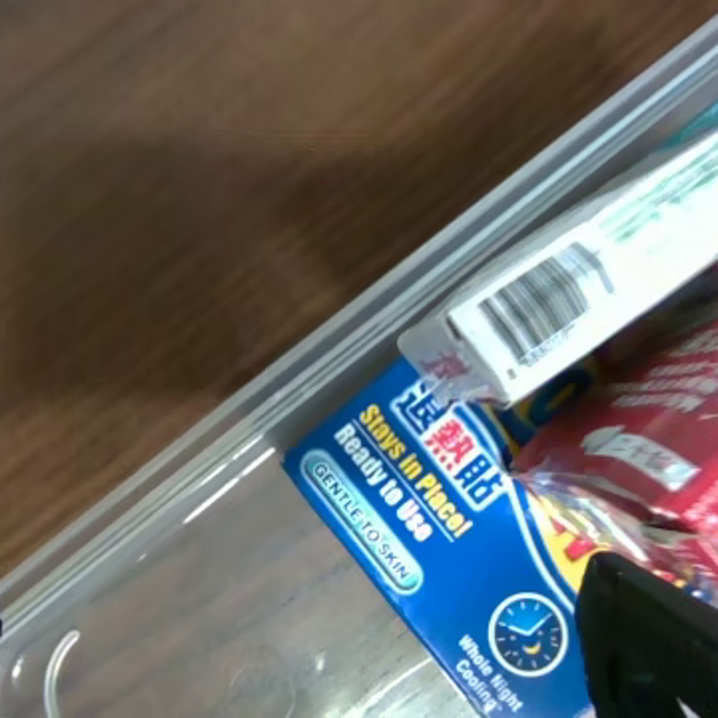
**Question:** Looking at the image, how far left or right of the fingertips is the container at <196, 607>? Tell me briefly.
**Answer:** Around 2.2 cm left.

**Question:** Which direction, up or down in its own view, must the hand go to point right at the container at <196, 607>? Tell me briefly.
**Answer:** Should be down.

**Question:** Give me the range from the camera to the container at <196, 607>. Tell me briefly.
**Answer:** 20.3 cm from the camera.

